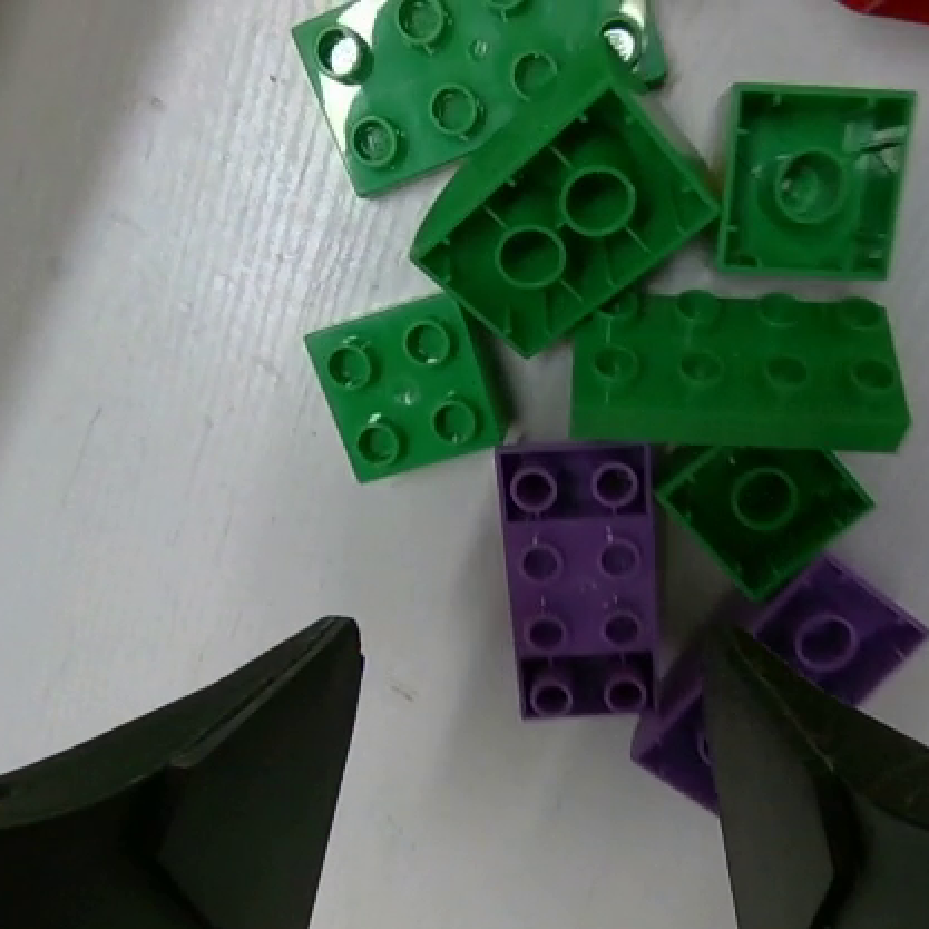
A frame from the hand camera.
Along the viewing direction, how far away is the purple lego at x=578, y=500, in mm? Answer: 181
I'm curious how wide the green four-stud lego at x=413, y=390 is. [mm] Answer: 33
